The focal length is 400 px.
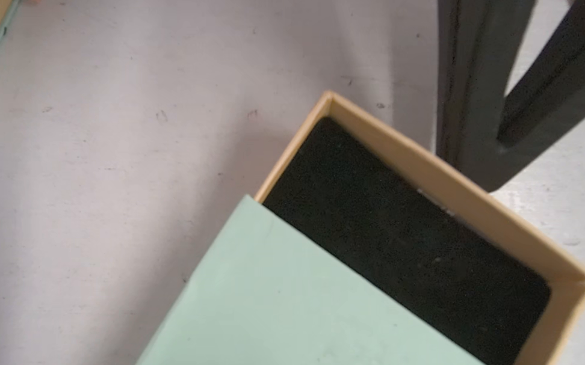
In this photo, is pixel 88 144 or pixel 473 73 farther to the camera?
pixel 88 144

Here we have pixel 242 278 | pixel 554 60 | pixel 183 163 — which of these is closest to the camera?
pixel 242 278

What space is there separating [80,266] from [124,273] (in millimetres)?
15

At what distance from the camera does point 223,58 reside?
5.83 inches

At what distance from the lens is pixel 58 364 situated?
116 millimetres

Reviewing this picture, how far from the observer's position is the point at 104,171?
133mm

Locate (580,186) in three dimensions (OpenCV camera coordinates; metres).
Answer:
(0.096, 0.003, 0.154)

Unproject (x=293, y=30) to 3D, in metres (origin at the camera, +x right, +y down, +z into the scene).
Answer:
(-0.001, -0.049, 0.154)

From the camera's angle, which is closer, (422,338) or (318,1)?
(422,338)

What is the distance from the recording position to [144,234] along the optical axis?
5.09 inches

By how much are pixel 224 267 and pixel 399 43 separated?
0.339ft

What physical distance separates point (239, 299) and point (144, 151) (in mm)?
68

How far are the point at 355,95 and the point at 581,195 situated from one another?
8.2 centimetres

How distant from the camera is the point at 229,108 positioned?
14.4 cm

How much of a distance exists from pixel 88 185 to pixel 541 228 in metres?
0.154

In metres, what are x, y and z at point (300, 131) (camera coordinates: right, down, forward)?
(0.002, -0.013, 0.122)

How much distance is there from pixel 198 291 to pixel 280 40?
0.309ft

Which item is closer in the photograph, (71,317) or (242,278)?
(242,278)

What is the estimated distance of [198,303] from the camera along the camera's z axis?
0.302 feet

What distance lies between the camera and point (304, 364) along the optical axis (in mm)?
93

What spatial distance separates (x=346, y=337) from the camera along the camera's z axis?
0.314 ft

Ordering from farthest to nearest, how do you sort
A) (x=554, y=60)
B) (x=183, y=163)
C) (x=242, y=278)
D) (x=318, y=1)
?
(x=318, y=1) → (x=183, y=163) → (x=554, y=60) → (x=242, y=278)

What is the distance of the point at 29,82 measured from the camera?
0.448 feet
